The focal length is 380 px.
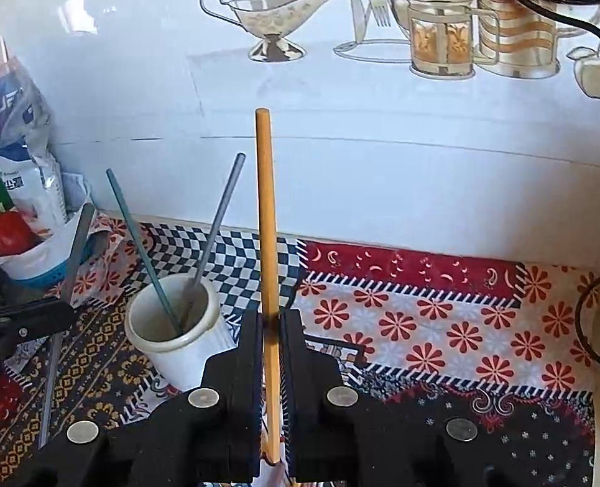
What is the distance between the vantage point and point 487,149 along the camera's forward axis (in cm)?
30.5

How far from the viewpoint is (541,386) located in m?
0.30

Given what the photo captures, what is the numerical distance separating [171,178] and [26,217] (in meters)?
0.22

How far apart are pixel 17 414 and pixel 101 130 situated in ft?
1.29

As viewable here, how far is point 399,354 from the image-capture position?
36.4 cm

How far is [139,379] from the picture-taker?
1.231ft

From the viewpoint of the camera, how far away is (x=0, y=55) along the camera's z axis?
41.0 cm

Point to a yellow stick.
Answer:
(266, 202)

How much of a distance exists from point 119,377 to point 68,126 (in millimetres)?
365

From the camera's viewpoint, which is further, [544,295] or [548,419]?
[544,295]

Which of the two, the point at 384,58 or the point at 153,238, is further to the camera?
the point at 153,238

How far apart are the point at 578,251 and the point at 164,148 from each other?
49.1cm

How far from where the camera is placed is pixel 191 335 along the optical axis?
11.97 inches

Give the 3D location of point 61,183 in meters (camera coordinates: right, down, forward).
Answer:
(-0.329, -0.081, 0.453)

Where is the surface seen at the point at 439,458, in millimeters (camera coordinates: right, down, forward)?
(29, 44, 66)

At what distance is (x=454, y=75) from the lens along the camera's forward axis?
27.4 centimetres

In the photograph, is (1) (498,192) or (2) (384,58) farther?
(1) (498,192)

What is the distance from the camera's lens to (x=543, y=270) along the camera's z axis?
1.164 ft
